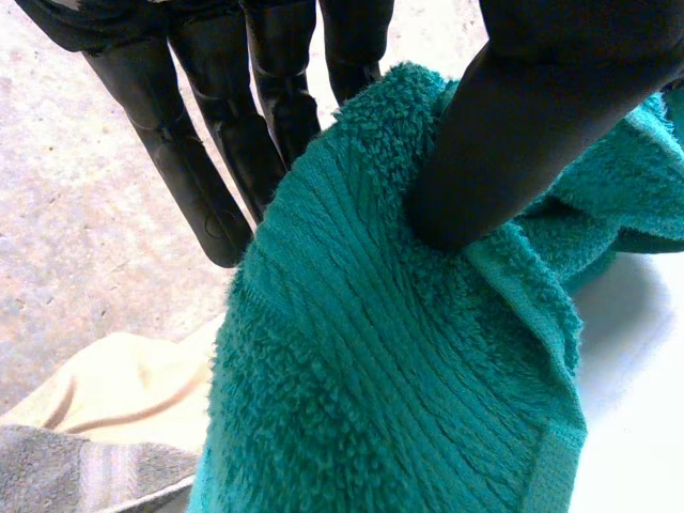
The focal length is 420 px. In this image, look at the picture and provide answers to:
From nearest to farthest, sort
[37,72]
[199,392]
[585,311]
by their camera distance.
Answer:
[585,311] < [199,392] < [37,72]

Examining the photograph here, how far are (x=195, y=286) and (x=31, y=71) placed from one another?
34.7cm

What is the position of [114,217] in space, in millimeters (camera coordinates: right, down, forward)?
(-320, -60, 585)

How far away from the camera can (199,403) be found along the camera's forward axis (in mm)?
390

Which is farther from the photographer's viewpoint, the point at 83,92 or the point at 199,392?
the point at 83,92

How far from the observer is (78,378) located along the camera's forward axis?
0.42m

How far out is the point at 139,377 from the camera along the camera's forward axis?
42.9 cm

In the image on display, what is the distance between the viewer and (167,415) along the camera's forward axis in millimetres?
370

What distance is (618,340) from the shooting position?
0.25m

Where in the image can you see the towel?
[374,374]

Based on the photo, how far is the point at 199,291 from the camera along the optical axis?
2.127ft

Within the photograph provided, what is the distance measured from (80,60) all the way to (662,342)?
2.264ft

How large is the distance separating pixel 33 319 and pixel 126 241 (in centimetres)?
15.3

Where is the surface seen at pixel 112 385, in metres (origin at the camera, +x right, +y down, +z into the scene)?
(-0.228, 0.124, 0.412)

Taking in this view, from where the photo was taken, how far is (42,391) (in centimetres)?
39.4

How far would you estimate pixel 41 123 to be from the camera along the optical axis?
53.6 cm

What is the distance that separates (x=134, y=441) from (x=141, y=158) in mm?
423

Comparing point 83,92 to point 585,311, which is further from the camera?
point 83,92
